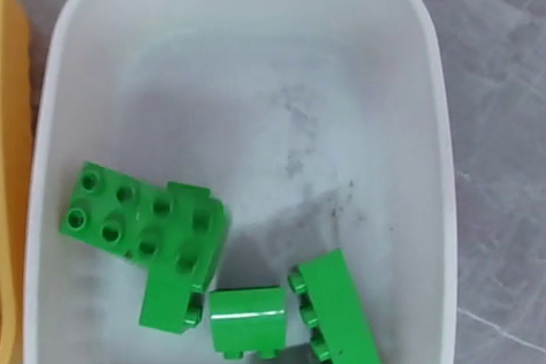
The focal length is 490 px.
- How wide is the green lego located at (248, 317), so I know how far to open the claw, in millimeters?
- Best guess: 31 millimeters.
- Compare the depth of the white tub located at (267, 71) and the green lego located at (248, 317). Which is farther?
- My answer is the white tub.
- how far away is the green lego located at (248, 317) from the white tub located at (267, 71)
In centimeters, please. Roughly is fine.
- Best guess: 12 centimeters.
